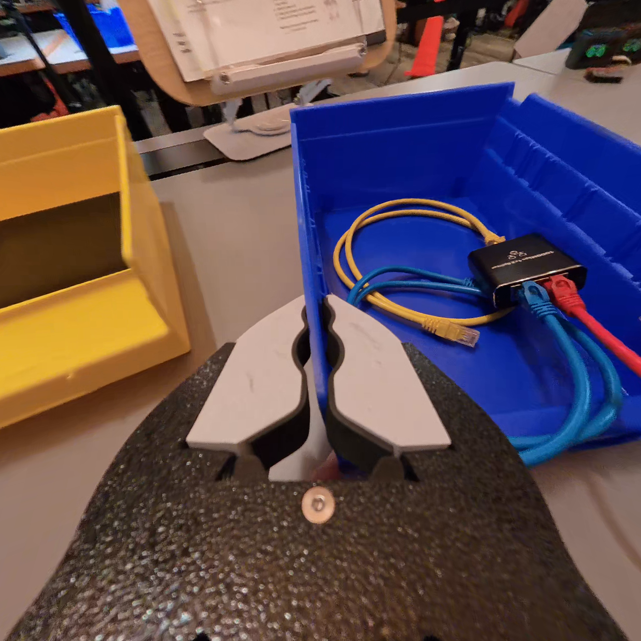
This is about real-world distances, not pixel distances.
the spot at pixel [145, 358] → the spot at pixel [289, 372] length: 15 cm.
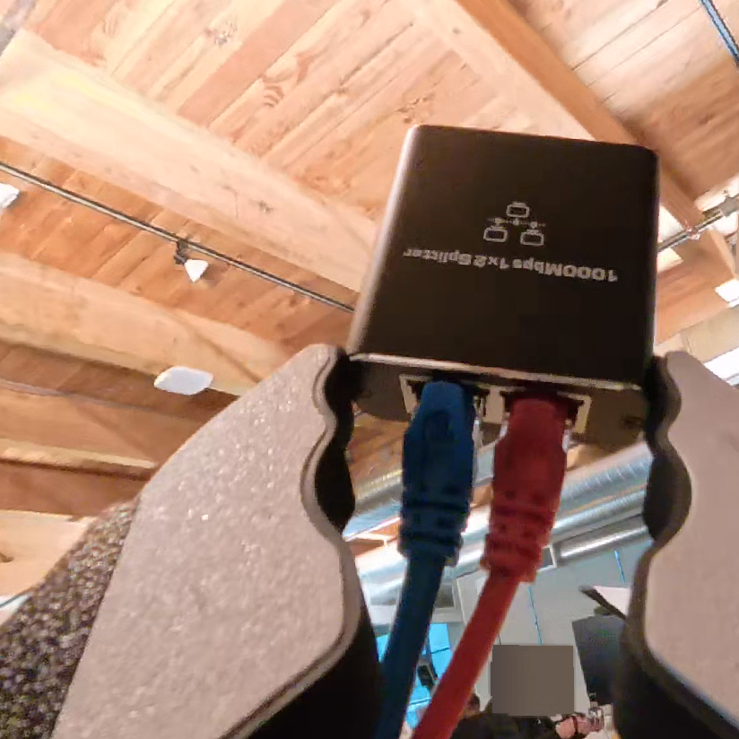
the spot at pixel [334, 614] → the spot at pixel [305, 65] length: 314 cm.
